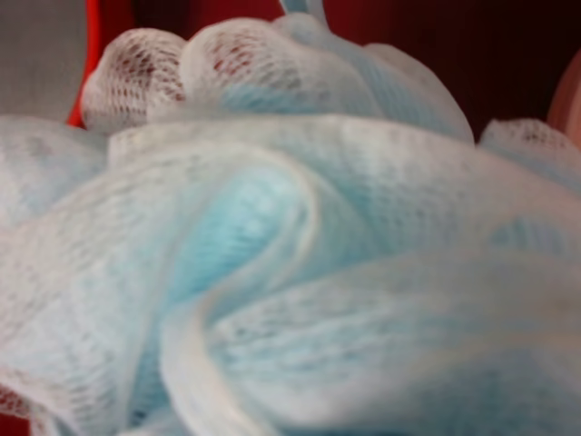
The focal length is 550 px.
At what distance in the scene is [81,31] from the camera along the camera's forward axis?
27.1 cm

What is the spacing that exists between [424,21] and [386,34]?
0.02m

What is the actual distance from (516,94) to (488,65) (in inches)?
0.82

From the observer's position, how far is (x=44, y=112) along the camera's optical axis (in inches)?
10.96

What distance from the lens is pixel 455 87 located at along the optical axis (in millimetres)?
278

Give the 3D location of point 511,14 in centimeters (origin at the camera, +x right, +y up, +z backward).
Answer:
(10.7, 9.8, -27.0)

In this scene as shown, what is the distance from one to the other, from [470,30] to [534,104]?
4.9cm

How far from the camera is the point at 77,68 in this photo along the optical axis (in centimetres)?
27.4

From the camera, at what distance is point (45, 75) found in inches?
10.83

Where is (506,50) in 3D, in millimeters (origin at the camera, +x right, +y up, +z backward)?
(106, 81, -274)

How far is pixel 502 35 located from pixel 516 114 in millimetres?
39

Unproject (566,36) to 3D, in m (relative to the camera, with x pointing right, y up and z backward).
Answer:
(0.135, 0.087, -0.272)

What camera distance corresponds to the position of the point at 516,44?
27.3 centimetres

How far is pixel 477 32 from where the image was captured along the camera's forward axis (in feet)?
0.89

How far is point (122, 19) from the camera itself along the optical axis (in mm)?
224

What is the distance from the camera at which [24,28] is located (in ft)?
0.89

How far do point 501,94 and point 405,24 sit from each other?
6.0 cm
